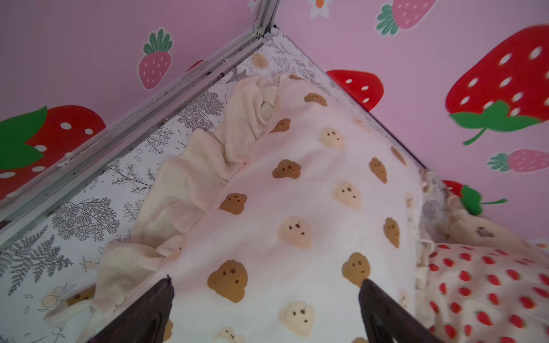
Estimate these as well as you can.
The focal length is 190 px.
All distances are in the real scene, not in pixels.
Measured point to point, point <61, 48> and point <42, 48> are 16 mm apart.
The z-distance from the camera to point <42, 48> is 193 mm.
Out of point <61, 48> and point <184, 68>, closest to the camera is point <61, 48>.
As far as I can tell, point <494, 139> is 429 mm from the camera.
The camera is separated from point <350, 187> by 245 mm.
